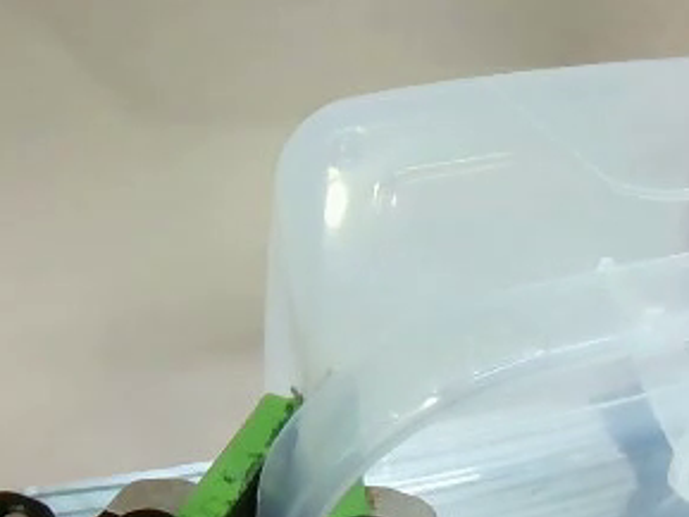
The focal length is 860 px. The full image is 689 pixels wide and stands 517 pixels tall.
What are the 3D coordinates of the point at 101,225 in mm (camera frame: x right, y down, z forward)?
(-98, -13, 341)

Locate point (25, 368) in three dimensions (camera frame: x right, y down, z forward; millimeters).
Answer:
(-147, 52, 379)

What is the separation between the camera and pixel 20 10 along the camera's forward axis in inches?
10.84

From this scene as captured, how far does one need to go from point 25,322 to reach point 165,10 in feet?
0.515

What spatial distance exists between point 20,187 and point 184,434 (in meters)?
0.172

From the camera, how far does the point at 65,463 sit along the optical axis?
0.427m

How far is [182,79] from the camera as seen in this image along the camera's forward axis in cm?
31.0

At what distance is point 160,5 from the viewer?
0.289m

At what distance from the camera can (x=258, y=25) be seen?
30.4 centimetres

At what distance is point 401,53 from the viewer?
32.7cm

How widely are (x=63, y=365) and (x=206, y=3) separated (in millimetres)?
186

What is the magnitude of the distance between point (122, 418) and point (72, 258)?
0.343 feet

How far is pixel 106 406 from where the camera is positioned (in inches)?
16.02

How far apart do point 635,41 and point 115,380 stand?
0.282 m

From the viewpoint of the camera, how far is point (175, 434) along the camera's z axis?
43.3 cm

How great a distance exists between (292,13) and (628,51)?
0.150m

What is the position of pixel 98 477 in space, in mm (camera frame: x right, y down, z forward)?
(-130, 119, 440)

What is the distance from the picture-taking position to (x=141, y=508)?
0.369 feet
